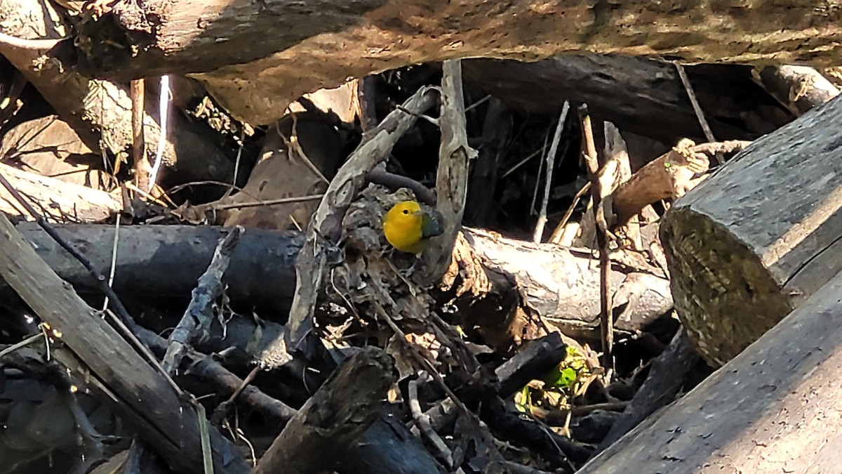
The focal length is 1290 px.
Which lies at the greater depth: the cut log end or the dry stick at (601, 240)?
That's the dry stick.
How much farther off is the broken branch stub at (337, 208) than the surface at (148, 64) (meters)?
By about 0.57 meters.
Where along the depth axis is the yellow bird at (410, 227), counting from the camera (meters)?
Maybe 2.02 meters.
